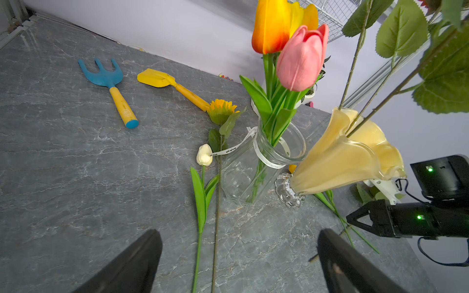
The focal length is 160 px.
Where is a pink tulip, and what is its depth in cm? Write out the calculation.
Position in the image: (300, 62)
Opposite edges: (283, 47), (323, 63)
Apparent size = sqrt((323 - 283)^2 + (63 - 47)^2) = 43 px
Real size: about 3.2 cm
Depth = focal length * real size / apparent size = 160 * 3.2 / 43 = 11.9 cm
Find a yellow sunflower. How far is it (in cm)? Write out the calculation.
Position in the image: (220, 109)
Opposite edges: (210, 118), (231, 101)
Apparent size = sqrt((231 - 210)^2 + (118 - 101)^2) = 27 px
Real size: about 6.9 cm
Depth = focal length * real size / apparent size = 160 * 6.9 / 27 = 40.9 cm
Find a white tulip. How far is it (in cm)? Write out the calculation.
Position in the image: (204, 159)
Opposite edges: (204, 144), (204, 165)
Apparent size = 165 - 144 = 21 px
Real size: about 4.4 cm
Depth = focal length * real size / apparent size = 160 * 4.4 / 21 = 33.5 cm
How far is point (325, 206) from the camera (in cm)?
46.9
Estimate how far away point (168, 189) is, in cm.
32.0
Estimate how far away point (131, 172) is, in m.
0.310
